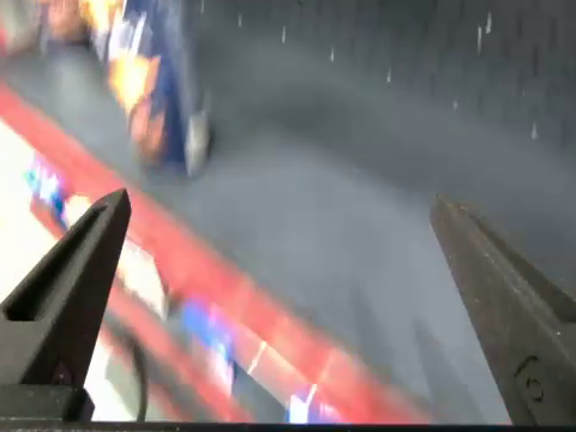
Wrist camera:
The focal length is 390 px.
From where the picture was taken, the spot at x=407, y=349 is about 0.26 meters away.
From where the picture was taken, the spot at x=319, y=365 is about 0.25 meters away.
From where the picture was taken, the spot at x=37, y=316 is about 0.08 meters away.
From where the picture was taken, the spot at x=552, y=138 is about 0.39 meters away.
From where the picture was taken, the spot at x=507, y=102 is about 0.41 meters away.
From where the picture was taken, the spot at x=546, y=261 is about 0.31 meters away.
